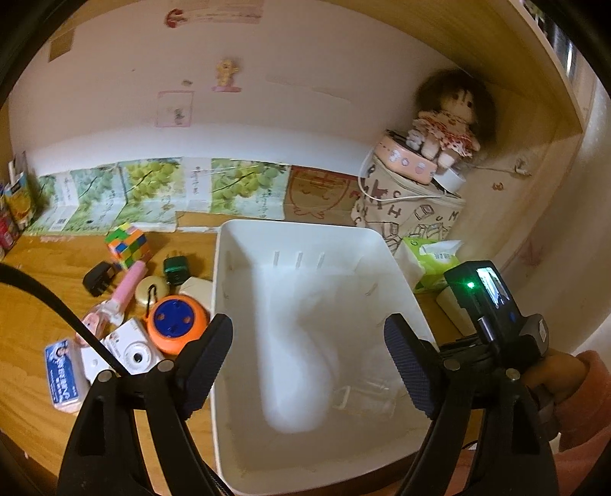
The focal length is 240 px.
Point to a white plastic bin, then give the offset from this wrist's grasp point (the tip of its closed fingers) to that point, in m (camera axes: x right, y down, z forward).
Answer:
[229,305], offset (-0.105, 0.035, 0.176)

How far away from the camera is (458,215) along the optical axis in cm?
41.6

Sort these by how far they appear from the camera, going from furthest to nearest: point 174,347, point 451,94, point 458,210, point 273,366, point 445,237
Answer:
point 445,237 → point 458,210 → point 451,94 → point 273,366 → point 174,347

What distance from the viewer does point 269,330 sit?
0.297 m

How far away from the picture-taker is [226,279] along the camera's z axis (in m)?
0.323

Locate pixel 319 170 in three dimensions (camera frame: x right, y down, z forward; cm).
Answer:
(2.7, -17.3, 45.8)

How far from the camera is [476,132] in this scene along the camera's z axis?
1.014ft

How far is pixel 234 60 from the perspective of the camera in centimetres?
27.1

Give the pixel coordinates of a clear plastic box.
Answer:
(363, 397)

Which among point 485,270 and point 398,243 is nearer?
point 485,270

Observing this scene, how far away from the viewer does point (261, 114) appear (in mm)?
354

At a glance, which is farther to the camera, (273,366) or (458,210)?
(458,210)

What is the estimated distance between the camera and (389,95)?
1.159 feet

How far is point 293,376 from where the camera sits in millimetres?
259

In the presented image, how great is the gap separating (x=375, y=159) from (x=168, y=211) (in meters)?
0.426

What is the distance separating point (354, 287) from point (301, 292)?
94 mm

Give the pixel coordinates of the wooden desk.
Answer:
(25,330)

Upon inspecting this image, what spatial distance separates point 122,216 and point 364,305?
0.501 metres

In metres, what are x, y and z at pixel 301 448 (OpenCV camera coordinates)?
(-0.005, 0.214, 0.193)

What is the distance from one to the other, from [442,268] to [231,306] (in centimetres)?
36.7
